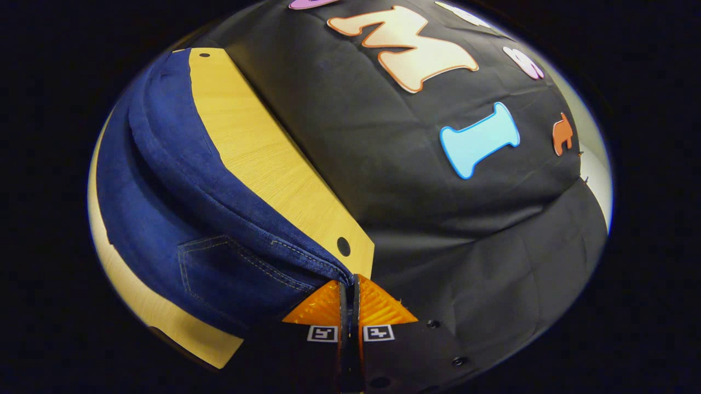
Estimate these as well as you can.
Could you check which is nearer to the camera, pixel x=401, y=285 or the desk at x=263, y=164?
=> The desk at x=263, y=164
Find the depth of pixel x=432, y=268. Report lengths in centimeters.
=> Approx. 61.2 centimeters
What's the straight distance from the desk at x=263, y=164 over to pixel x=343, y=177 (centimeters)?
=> Approx. 22.4 centimeters
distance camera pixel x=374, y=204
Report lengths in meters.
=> Approx. 0.516 meters
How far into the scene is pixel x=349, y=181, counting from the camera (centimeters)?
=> Approx. 49.1 centimeters
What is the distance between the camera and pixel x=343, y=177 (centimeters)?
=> Approx. 48.7 centimeters
